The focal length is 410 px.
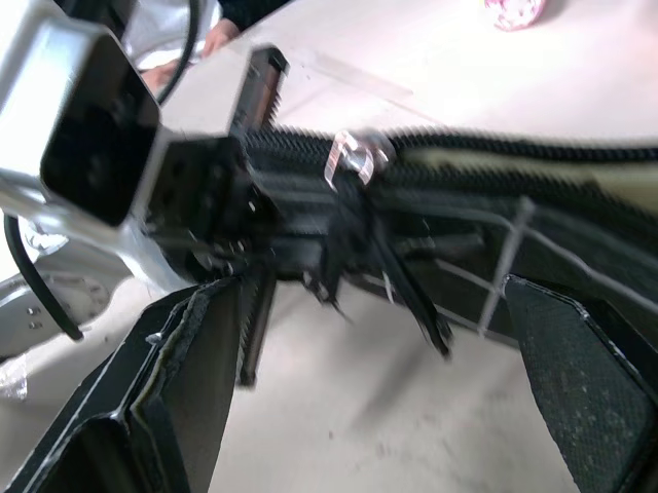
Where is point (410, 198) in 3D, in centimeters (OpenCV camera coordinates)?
(2.0, -1.1, 9.3)

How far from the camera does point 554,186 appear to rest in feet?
0.28

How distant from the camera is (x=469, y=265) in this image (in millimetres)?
111

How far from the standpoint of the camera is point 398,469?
0.18m

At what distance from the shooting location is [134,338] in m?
0.07

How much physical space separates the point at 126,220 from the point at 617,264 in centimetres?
12.9

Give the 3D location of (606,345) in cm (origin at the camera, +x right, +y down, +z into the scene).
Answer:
(4.5, 1.6, 6.5)

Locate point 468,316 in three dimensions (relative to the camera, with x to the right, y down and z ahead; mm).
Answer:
(46, 22, 129)

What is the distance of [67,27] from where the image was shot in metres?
0.09

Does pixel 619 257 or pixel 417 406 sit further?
pixel 417 406

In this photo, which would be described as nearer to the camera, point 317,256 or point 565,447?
point 565,447

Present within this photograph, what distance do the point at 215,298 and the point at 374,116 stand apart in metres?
0.30

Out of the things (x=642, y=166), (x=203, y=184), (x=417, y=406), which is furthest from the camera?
(x=417, y=406)

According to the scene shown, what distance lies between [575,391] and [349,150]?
2.55 inches

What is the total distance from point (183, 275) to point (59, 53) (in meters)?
0.08

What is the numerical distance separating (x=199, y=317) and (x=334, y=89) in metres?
0.36

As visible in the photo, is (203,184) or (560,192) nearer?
(560,192)

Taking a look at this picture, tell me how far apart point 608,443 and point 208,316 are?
0.227ft

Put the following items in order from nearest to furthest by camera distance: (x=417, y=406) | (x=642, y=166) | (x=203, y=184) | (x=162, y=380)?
(x=162, y=380) < (x=642, y=166) < (x=203, y=184) < (x=417, y=406)

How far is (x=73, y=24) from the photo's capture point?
0.09m

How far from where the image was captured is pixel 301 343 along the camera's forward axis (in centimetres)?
23.1

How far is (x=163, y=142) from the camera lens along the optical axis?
119 millimetres

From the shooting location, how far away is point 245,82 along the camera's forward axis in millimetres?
150
